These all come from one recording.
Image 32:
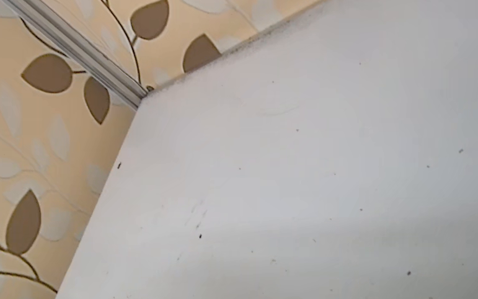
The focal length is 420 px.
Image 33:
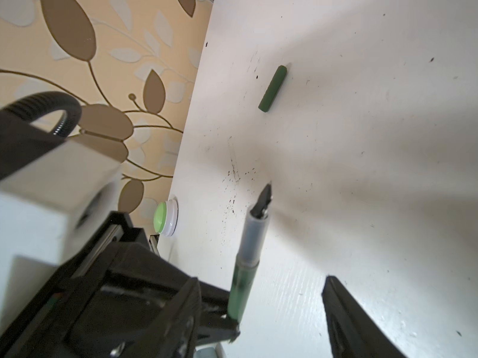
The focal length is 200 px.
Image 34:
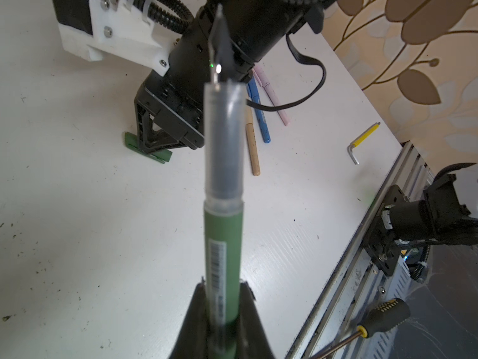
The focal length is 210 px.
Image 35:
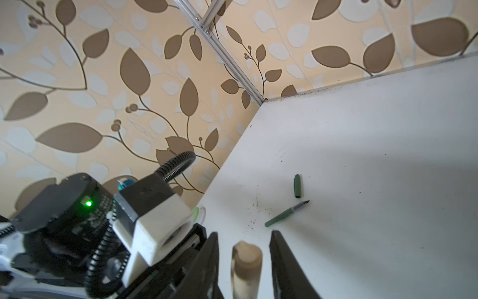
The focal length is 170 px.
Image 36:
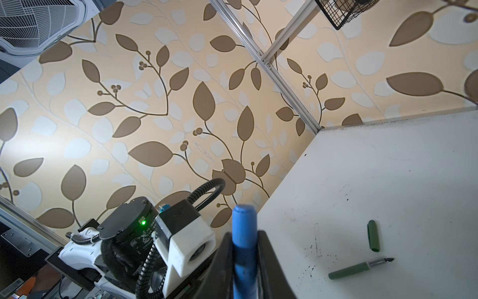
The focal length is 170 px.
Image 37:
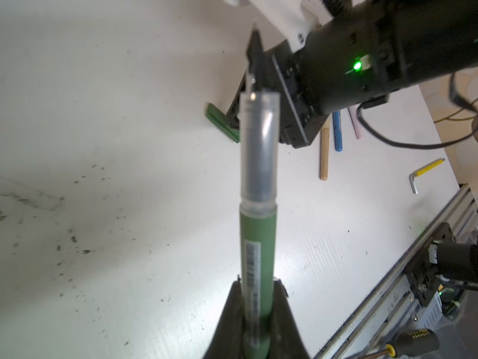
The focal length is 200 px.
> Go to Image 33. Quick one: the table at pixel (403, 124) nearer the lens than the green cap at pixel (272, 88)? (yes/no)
yes
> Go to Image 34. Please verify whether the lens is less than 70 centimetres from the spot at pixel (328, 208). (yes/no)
yes
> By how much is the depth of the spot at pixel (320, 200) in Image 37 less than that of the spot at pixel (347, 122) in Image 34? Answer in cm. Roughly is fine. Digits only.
21
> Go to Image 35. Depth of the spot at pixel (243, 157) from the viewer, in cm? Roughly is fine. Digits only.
68
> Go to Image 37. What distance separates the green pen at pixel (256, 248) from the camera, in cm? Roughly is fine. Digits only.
6
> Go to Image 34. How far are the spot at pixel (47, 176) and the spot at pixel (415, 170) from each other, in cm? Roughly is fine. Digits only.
75
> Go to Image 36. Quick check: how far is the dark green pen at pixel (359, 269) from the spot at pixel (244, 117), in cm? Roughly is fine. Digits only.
62
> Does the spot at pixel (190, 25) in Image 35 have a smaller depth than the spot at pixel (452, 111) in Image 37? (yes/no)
no
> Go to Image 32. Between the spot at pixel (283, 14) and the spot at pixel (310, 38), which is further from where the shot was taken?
spot at pixel (283, 14)
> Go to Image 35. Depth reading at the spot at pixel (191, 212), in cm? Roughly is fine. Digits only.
12
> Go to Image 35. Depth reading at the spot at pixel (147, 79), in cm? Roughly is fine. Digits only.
65
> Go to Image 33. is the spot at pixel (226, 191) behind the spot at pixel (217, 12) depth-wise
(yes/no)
no
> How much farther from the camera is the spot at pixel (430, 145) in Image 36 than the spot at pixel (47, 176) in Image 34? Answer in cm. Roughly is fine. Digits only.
19
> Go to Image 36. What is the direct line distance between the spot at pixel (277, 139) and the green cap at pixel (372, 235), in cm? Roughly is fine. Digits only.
54
